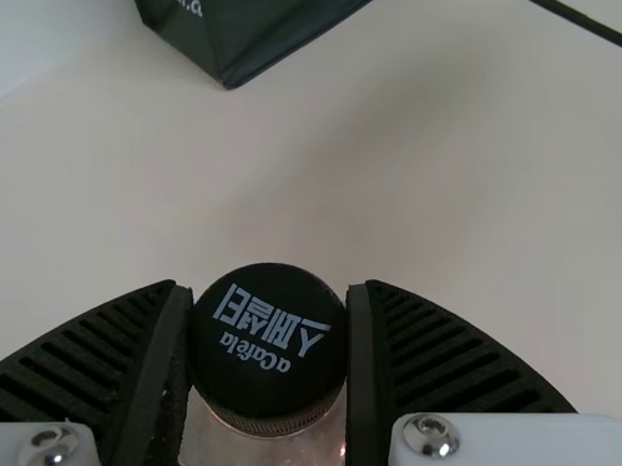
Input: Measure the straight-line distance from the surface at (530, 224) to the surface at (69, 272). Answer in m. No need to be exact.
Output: That's roughly 0.32 metres.
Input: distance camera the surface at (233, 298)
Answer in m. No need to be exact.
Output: Close to 0.12 metres.
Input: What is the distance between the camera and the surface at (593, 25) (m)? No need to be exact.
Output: It's roughly 0.45 metres from the lens.
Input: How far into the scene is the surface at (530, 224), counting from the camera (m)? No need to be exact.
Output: I'd say 0.34 metres.
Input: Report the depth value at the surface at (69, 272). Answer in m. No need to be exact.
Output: 0.33 metres or so.
